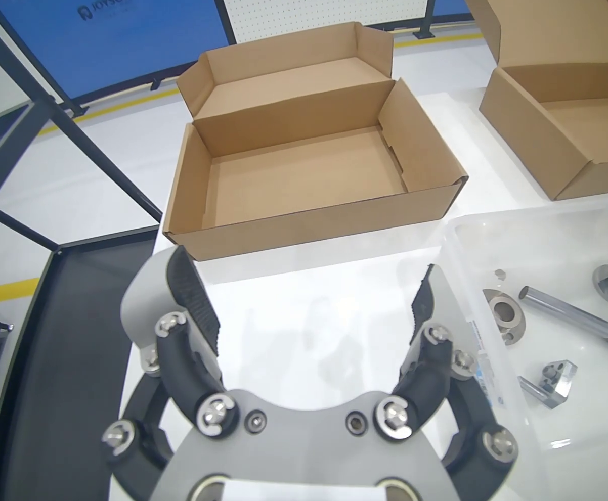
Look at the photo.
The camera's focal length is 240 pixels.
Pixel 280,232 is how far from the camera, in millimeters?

278 mm

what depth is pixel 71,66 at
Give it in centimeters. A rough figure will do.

154 cm

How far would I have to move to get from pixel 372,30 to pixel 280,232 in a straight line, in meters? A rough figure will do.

0.41 m

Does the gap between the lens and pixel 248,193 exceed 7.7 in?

yes

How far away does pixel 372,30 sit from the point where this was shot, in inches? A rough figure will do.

16 in

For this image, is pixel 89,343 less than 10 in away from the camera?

no

